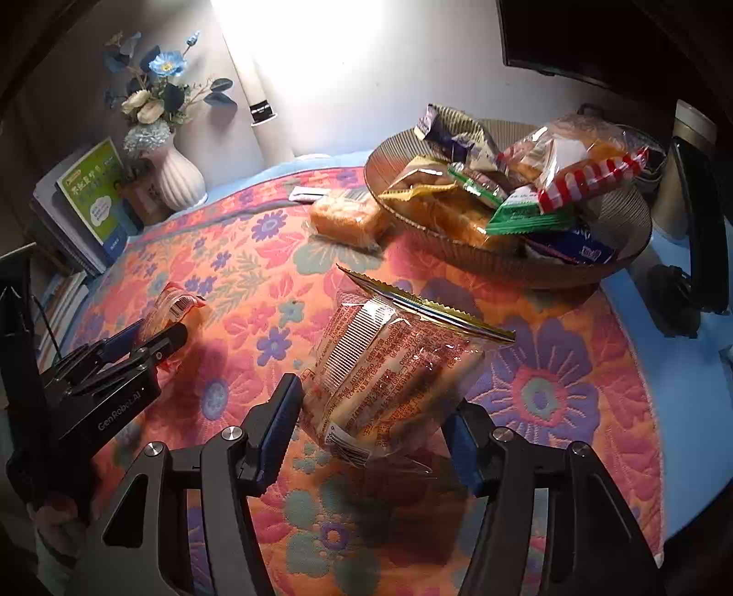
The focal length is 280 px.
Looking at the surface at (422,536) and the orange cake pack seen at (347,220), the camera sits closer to the surface at (422,536).
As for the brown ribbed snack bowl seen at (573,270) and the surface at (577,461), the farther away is the brown ribbed snack bowl seen at (573,270).
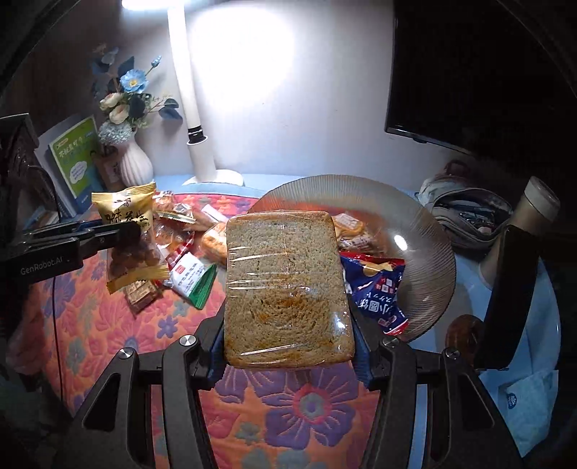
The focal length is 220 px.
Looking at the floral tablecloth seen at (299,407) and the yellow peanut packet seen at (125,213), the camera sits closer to the yellow peanut packet.
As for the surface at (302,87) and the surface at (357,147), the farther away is the surface at (357,147).
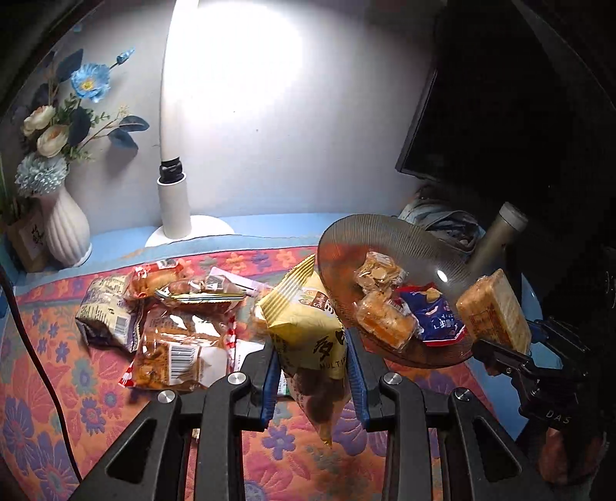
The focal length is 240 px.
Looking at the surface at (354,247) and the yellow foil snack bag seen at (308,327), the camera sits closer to the yellow foil snack bag seen at (308,327).
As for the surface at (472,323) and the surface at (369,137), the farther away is the surface at (369,137).
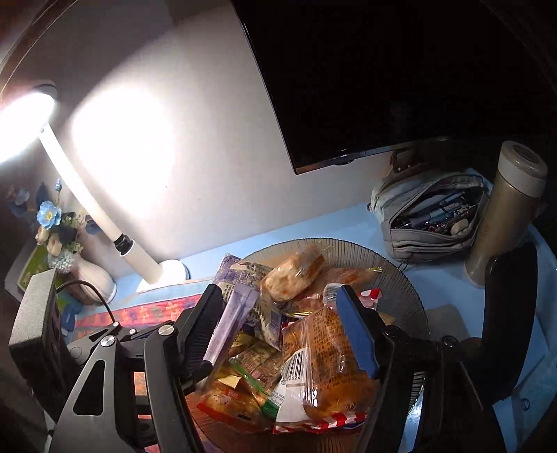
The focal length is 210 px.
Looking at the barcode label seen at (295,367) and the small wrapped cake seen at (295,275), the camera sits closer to the barcode label.
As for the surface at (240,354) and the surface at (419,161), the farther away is the surface at (419,161).
